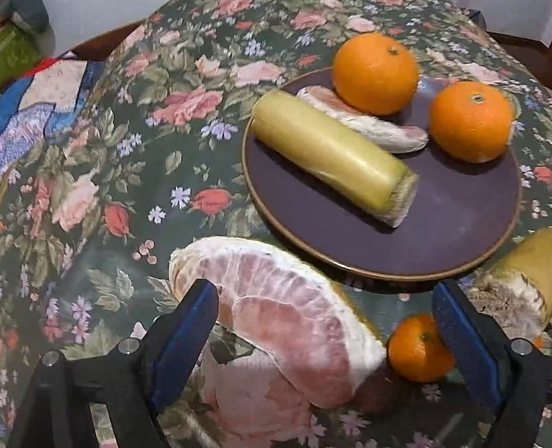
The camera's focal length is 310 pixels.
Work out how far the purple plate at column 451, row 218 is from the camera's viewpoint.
It's roughly 6.6 inches from the lens.
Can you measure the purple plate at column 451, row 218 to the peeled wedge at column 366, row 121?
My estimate is 3.3 inches.
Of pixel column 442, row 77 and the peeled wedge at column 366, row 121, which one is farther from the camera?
Looks like pixel column 442, row 77.
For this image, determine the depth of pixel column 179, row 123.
Looks like 9.2 inches.
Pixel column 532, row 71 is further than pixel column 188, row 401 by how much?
43.2 inches, approximately.
